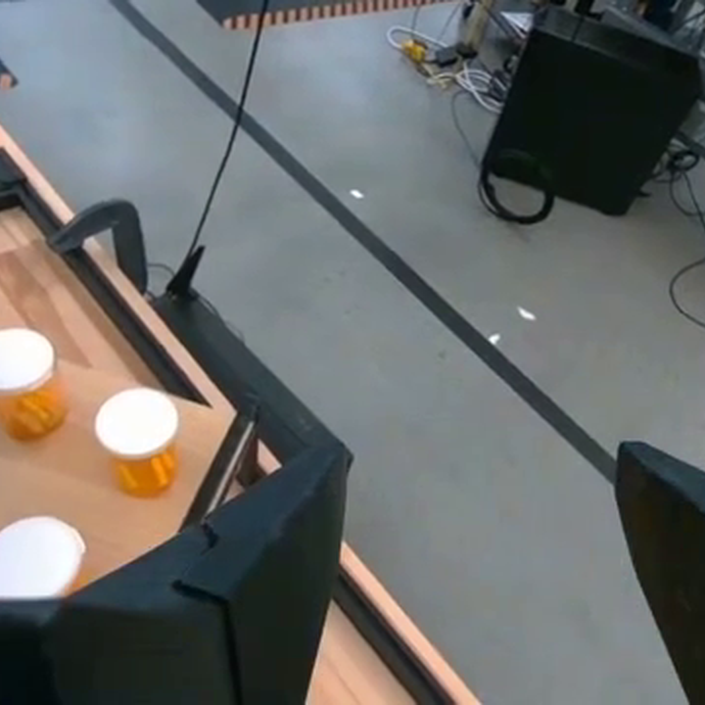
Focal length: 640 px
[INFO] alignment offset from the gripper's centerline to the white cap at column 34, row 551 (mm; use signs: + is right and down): (-209, 148)
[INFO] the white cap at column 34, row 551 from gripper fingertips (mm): 305
